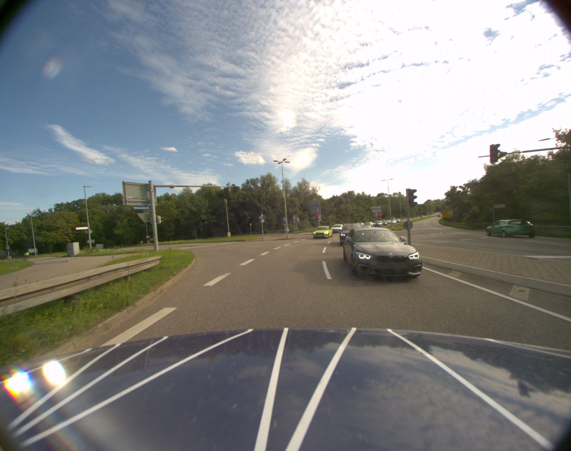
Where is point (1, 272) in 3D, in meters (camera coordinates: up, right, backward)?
(-2.03, -12.96, -9.12)

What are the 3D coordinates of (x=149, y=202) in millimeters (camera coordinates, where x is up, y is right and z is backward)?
(1884, -10284, -15085)

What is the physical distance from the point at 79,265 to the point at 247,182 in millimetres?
59577

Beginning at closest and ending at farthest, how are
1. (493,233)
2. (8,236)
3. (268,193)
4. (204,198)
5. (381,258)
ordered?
(381,258) < (493,233) < (268,193) < (204,198) < (8,236)

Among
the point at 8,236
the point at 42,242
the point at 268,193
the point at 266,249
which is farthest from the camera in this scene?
the point at 42,242

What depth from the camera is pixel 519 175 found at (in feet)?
86.5

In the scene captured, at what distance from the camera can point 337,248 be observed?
13876 millimetres

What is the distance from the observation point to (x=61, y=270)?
913 cm

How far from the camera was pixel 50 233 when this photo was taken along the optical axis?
7029 cm

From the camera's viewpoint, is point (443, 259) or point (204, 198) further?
point (204, 198)

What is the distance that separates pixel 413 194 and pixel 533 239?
11.2 m

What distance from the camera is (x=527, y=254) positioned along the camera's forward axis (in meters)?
9.06

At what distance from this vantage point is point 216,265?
29.3ft

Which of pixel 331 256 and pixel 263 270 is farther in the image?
pixel 331 256

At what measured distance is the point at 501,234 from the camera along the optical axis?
16647 millimetres

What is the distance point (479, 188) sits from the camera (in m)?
31.4

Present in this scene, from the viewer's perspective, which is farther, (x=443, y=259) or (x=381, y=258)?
(x=443, y=259)

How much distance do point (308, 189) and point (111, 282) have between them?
72994 millimetres

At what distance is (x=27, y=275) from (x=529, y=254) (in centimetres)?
2136

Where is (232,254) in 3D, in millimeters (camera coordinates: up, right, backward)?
(-1702, -3501, -12992)

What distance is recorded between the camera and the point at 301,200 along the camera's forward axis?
66.6 m

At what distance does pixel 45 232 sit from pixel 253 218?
258 feet

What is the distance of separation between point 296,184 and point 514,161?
4595 centimetres
